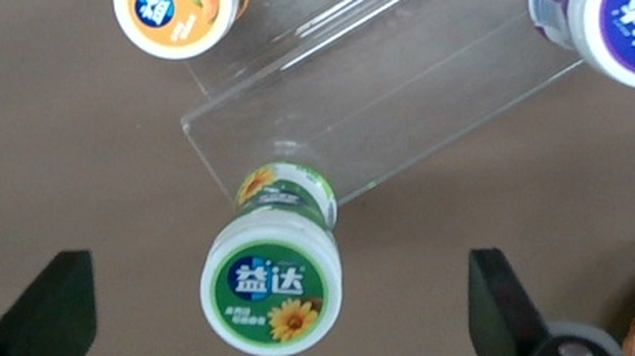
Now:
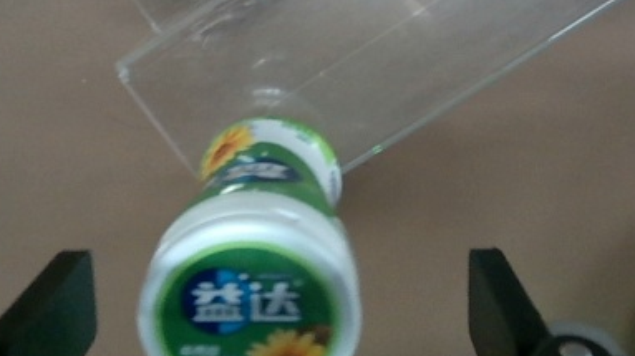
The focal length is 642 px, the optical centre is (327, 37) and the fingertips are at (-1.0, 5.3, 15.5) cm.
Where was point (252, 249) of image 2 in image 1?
[274, 245]
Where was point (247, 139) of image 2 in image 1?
[272, 177]
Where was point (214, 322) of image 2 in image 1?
[249, 292]
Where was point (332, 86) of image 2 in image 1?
[333, 141]
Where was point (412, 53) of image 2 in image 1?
[392, 119]
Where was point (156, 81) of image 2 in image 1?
[208, 134]
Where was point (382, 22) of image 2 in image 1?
[371, 97]
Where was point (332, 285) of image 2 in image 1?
[324, 272]
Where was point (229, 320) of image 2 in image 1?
[258, 291]
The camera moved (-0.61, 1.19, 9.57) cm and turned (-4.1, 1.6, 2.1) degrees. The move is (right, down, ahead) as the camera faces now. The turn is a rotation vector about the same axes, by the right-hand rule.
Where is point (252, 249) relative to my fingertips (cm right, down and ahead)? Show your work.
Same point in image 1: (274, 245)
Lens distortion: small
Without the rotation = (274, 245) rotated by (4.1, -1.6, -2.1) degrees = (264, 198)
Parallax in y = 198 − 249 = -51 px
Pixels from centre = 198 − 37 = 161 px
Depth = (focal length × move down − pixels from centre × move ahead) ÷ parallax = (642 × 1.19 − 161 × 9.57) ÷ (-51) = (763.98 − 1540.77) ÷ (-51) = -776.79 ÷ (-51) = 15.2 cm
Right of the camera = (x − centre x) × depth ÷ focal length = (252 − 327) × 15.2 ÷ 642 = -1.8 cm
Down from the camera = (y − centre y) × depth ÷ focal length = (249 − 37) × 15.2 ÷ 642 = 5.0 cm
From the fingertips = (right, down, depth) − fingertips = (-1.8, 5.0, 15.2) − (-1.0, 5.3, 15.5) = (-0.8, -0.3, -0.3) cm
If I closed now, would that point be between the fingertips? yes
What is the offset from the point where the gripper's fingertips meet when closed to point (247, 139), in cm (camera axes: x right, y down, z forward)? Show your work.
Same point in image 1: (272, 177)
Lens distortion: small
Without the rotation = (272, 177) rotated by (4.1, -1.6, -2.1) degrees = (259, 132)
Parallax in x = 259 − 247 = 12 px
Pixels from centre = 259 − 327 = -68 px
Depth = (focal length × move right − pixels from centre × move ahead) ÷ parallax = (642 × (-0.61) − (-68) × 9.57) ÷ 12 = (-391.62 − (-650.76)) ÷ 12 = 259.14 ÷ 12 = 21.6 cm
Right of the camera = (x − centre x) × depth ÷ focal length = (247 − 327) × 21.6 ÷ 642 = -2.7 cm
Down from the camera = (y − centre y) × depth ÷ focal length = (139 − 37) × 21.6 ÷ 642 = 3.4 cm
From the fingertips = (right, down, depth) − fingertips = (-2.7, 3.4, 21.6) − (-1.0, 5.3, 15.5) = (-1.7, -1.9, 6.1) cm
If I closed now, would that point be between the fingertips? no
